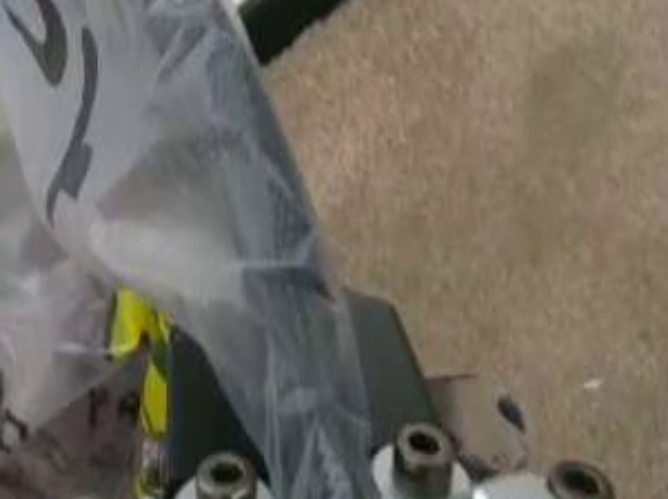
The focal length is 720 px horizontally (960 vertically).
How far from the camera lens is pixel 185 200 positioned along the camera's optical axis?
11.1 cm

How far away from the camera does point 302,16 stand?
0.596m

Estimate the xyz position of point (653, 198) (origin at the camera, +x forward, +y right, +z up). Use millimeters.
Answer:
(472, 185, 22)

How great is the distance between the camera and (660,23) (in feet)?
1.675

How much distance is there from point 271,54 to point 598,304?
0.289m

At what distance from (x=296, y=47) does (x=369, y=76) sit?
0.233 ft

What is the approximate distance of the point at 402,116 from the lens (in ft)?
1.802

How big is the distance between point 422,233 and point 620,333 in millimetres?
128

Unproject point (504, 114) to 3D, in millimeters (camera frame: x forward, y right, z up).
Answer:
(523, 112, 68)

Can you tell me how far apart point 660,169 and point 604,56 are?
73 millimetres

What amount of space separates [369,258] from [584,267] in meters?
0.133

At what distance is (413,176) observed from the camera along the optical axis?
0.530 metres

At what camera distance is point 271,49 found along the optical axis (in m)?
0.601

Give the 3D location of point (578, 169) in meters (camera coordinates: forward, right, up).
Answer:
(0.493, 0.149, 0.037)

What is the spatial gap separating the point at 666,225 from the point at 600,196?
38mm

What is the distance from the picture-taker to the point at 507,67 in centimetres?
53.6

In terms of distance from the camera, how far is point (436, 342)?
1.577 ft

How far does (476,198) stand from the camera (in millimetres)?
510
